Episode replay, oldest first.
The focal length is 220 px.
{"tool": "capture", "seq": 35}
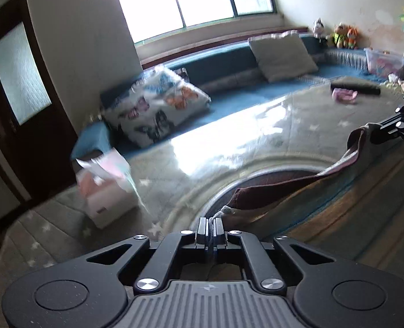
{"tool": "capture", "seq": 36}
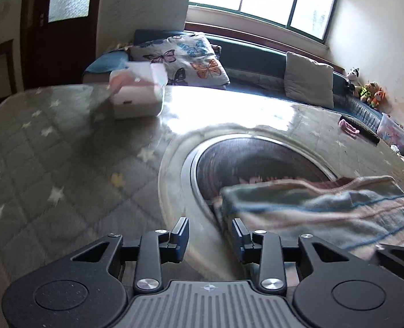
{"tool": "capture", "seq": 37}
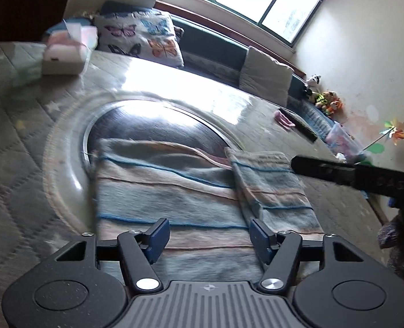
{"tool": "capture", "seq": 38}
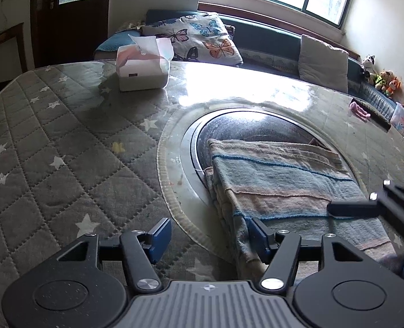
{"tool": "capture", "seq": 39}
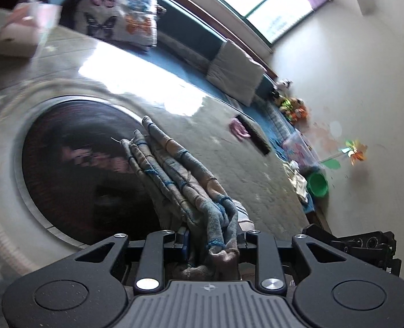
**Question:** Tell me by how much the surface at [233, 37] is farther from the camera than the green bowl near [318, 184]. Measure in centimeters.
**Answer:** 34 cm.

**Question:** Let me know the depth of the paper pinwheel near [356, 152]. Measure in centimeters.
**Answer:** 157 cm.

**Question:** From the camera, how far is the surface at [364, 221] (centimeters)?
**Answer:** 146 cm.

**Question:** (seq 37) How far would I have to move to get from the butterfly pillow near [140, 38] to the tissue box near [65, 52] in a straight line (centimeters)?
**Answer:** 115 cm.

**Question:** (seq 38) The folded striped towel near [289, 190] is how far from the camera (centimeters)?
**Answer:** 19 cm.

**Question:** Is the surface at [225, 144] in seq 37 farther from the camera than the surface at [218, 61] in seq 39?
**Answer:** No.

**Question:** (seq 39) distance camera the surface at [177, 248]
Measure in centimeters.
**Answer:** 10 cm.

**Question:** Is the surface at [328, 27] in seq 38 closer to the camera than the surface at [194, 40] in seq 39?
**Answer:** No.

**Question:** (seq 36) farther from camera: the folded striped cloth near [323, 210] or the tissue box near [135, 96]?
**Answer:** The tissue box.

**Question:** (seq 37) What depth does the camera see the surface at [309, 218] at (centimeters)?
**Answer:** 25 cm.

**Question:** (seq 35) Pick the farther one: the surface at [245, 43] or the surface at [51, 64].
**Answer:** The surface at [245, 43].

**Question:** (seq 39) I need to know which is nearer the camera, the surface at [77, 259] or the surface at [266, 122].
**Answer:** The surface at [77, 259].

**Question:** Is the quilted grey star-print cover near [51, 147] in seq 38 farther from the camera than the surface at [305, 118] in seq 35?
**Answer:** No.

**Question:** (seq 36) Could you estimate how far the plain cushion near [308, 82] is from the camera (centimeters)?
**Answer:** 176 cm.

